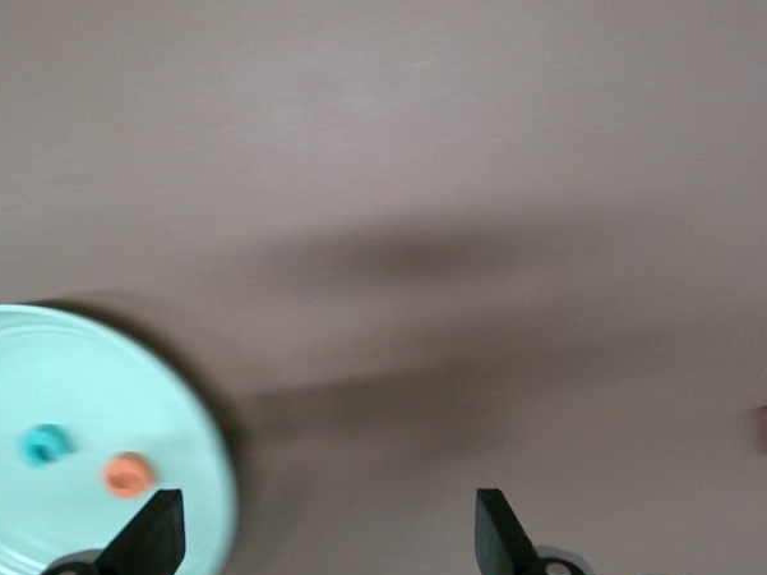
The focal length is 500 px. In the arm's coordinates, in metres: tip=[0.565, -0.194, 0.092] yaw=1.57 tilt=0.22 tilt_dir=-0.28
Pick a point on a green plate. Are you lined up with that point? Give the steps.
Green plate: at (27, 372)
Spot straight below the gripper: (353, 377)
Offset right in the image: about -0.172 m
Offset up in the image: about 0.006 m
Image right, in the arm's axes = (cos(yaw), sin(yaw)) = (cos(1.57), sin(1.57)) = (0.001, 1.000)
Image up, in the arm's axes = (-sin(yaw), cos(yaw)) = (-1.000, 0.001)
Move = offset right * image right + offset up * image up = -0.172 * (0.001, 1.000) + 0.006 * (-1.000, 0.001) = (-0.006, -0.172) m
Target = tip + move = (0.565, -0.194) + (-0.006, -0.172) = (0.559, -0.366) m
Length of the move = sqrt((-0.006)^2 + (-0.172)^2) = 0.172 m
Lined up (within 0.02 m)? 0.172 >= 0.02, so no
